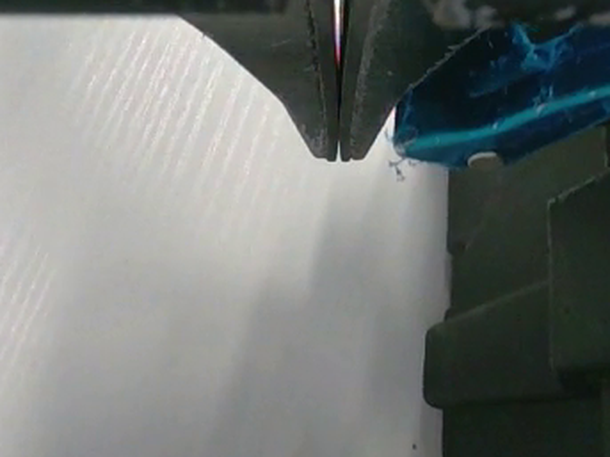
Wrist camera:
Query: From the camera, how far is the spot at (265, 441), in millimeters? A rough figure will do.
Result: 170 millimeters
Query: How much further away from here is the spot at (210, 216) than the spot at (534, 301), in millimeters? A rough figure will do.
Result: 33 millimeters
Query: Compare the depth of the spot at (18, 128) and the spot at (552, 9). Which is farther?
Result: the spot at (18, 128)
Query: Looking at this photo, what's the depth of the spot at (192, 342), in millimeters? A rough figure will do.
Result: 170 millimeters
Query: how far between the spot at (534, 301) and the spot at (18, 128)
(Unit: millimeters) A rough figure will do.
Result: 124 millimeters
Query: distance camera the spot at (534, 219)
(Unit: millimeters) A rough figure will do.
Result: 168 millimeters
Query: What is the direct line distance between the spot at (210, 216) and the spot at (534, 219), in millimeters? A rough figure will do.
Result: 81 millimeters
